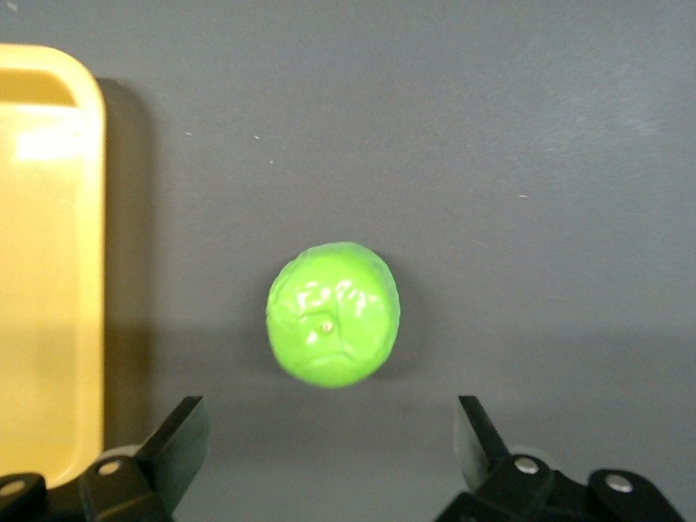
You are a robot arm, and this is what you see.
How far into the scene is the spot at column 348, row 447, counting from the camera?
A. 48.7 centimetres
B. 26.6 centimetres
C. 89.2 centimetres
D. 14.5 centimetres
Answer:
B
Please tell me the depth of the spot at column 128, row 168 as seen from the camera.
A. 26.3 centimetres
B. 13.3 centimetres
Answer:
A
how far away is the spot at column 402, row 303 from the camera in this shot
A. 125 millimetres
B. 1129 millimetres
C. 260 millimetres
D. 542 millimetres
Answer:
C
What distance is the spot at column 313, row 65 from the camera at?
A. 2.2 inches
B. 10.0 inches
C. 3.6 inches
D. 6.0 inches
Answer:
B
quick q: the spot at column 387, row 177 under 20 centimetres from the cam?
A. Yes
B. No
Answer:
B
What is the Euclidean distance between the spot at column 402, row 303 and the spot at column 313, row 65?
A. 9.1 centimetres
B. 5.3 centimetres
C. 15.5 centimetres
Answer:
C
